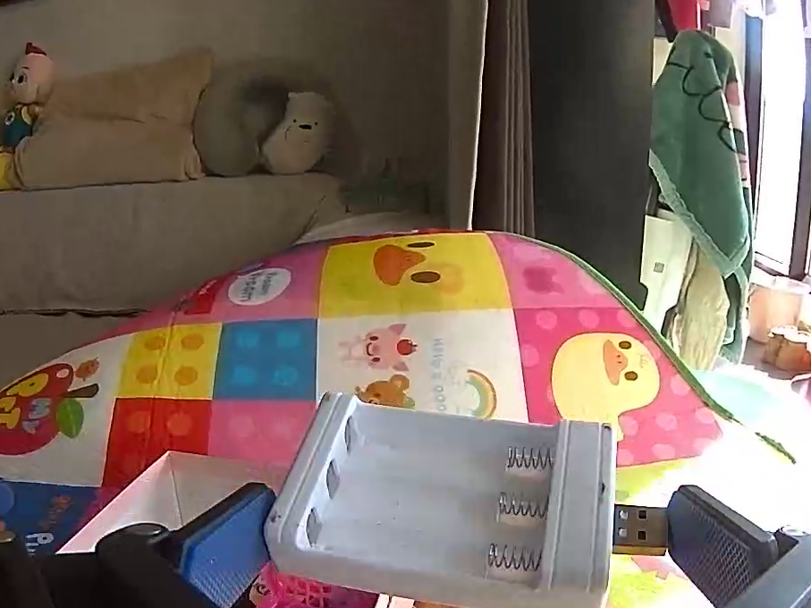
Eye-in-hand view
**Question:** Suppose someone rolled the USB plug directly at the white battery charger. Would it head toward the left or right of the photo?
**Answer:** Left.

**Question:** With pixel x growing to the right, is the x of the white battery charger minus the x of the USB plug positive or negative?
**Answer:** Negative.

